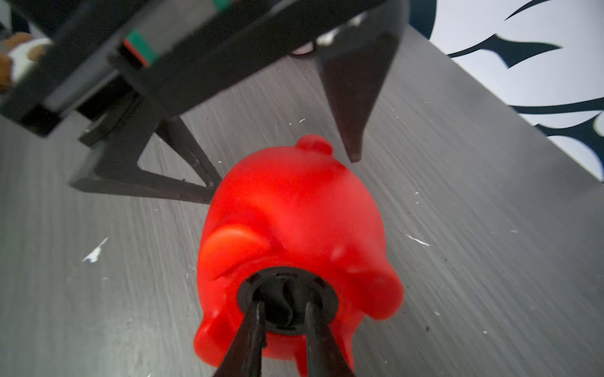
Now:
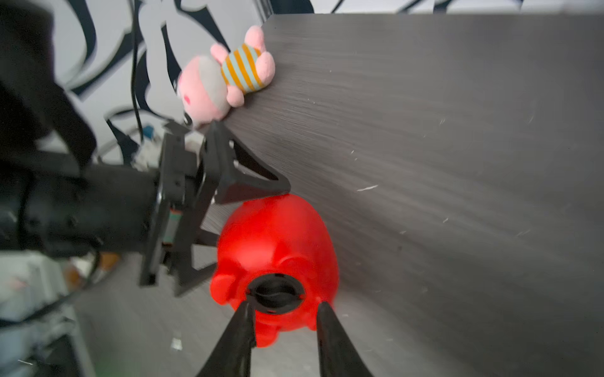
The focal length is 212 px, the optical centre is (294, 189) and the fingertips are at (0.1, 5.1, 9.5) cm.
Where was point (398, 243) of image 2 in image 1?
[428, 322]
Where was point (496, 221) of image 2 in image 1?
[533, 369]
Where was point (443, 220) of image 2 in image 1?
[483, 330]
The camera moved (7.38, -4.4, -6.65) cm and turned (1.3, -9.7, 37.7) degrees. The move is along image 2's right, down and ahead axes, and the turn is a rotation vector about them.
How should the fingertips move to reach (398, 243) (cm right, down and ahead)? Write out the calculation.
Same point in image 1: (428, 322)
Lens distortion: small
With the camera's turn undone = (428, 322) rotated by (-1.3, 9.7, -37.7) degrees = (554, 209)
Shift in x = 554 - 398 = 156 px
Pixels from centre = 554 - 294 = 260 px
Depth = (focal length * move right - pixels from centre * move ahead) / shift = (212 * 7.38 - 260 * (-6.65)) / 156 = (1564.56 - (-1729)) / 156 = 3293.56 / 156 = 21.1 cm
Right of the camera: about 10.4 cm
Down from the camera: about 5.0 cm
Offset = (right, down, depth) - fingertips = (10.4, 5.0, 21.1) - (0.1, 5.1, 9.5) = (10.3, -0.1, 11.6) cm
Between the fingers? no
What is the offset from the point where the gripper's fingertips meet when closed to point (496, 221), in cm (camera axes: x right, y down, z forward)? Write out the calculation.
Same point in image 1: (533, 369)
Lens distortion: small
With the camera's turn undone = (533, 369) rotated by (-1.3, 9.7, -37.7) degrees = (731, 175)
Shift in x = 731 - 496 = 235 px
Pixels from centre = 731 - 294 = 437 px
Depth = (focal length * move right - pixels from centre * move ahead) / shift = (212 * 7.38 - 437 * (-6.65)) / 235 = (1564.56 - (-2906.05)) / 235 = 4470.61 / 235 = 19.0 cm
Right of the camera: about 18.2 cm
Down from the camera: about 2.6 cm
Offset = (right, down, depth) - fingertips = (18.2, 2.6, 19.0) - (0.1, 5.1, 9.5) = (18.1, -2.5, 9.5) cm
Between the fingers? no
